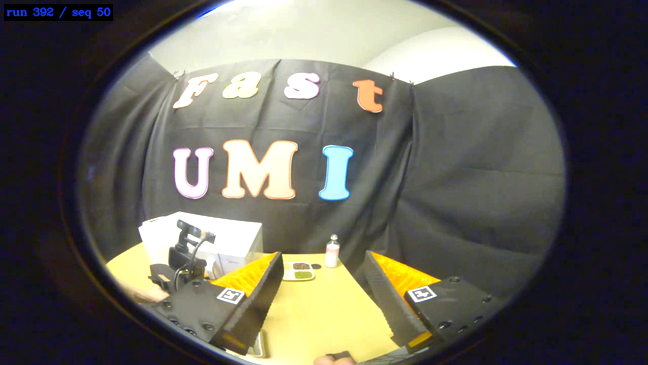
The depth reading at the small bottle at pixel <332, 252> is 68.1cm.
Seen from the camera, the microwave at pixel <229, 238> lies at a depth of 40.8cm.
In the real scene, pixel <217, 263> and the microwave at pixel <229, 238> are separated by 10.6cm, point to point.
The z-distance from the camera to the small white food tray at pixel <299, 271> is 62.2cm.
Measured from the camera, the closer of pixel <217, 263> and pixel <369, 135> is pixel <217, 263>.
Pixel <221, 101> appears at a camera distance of 62.6cm.
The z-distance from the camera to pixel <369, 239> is 90.1cm.
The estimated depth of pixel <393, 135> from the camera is 78.5cm.
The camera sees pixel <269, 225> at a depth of 74.5cm.
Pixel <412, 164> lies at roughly 77.8cm from the camera.
